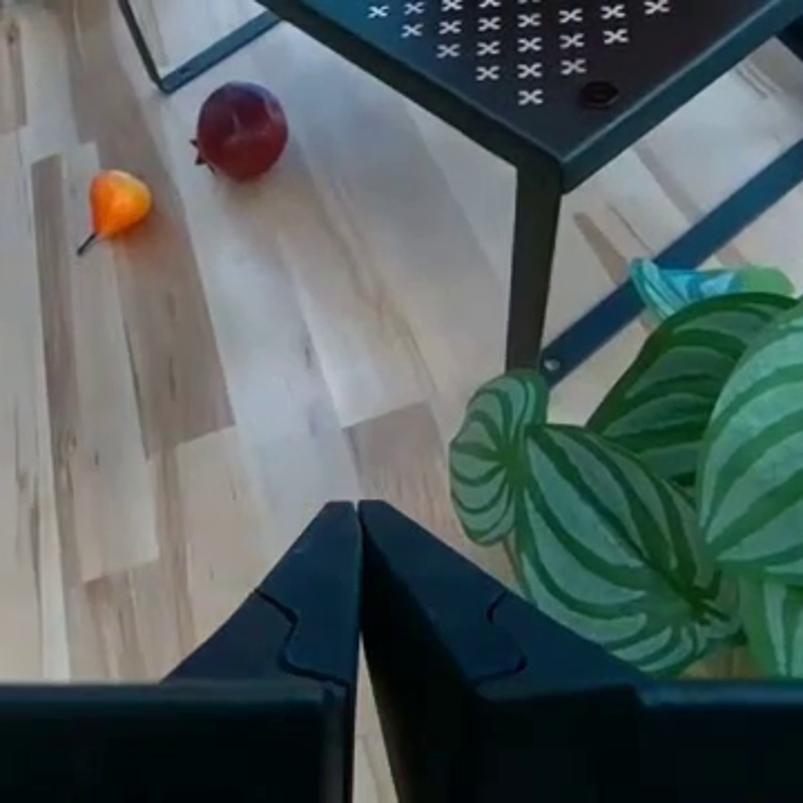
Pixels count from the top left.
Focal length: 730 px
> Making a two-panel strip of the leg at 538,181 and the dark red fruit at 242,143 arranged as they are in the photo, which panel goes on the right, the leg at 538,181 or the dark red fruit at 242,143?
the leg
> If the dark red fruit at 242,143 were knocked directly away from the plant at 761,505, would it slide toward the right or left edge of the picture?
left
> Between the leg at 538,181 and the plant at 761,505, which would max() with key set to pixel x return, the plant at 761,505 or the leg at 538,181?
the plant
> If the dark red fruit at 242,143 were moved to exactly where the leg at 538,181 is, would it look smaller in the photo?
no
